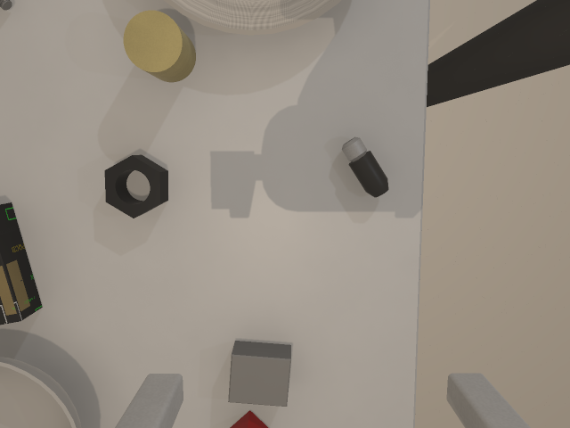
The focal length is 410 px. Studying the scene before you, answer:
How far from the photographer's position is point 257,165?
30.5 centimetres

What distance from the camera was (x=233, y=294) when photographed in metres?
0.321

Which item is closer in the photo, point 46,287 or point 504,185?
point 46,287

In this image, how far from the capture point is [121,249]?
315 millimetres

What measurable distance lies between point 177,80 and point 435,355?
1249 millimetres

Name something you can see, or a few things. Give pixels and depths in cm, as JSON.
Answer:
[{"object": "block", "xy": [260, 374], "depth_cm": 30.5}, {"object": "cylinder", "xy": [159, 46], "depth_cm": 25.4}, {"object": "plug", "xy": [365, 168], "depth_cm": 28.7}, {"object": "nut", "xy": [121, 192], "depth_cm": 29.6}]

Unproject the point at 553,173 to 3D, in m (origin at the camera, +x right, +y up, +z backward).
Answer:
(0.780, 0.118, -1.192)

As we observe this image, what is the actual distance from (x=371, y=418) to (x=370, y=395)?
2.1 cm

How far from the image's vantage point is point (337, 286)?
1.048 feet

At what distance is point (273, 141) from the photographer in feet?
0.991

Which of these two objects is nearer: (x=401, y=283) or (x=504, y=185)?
(x=401, y=283)

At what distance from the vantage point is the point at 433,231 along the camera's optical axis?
4.002ft

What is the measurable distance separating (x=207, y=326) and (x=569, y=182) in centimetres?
125.9

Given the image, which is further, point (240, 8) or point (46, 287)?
point (46, 287)

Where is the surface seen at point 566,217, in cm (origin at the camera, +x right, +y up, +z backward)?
(83.2, -0.9, -121.2)

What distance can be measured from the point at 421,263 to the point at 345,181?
39.89 inches

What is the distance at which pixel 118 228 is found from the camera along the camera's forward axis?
313 millimetres

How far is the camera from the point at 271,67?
0.964ft
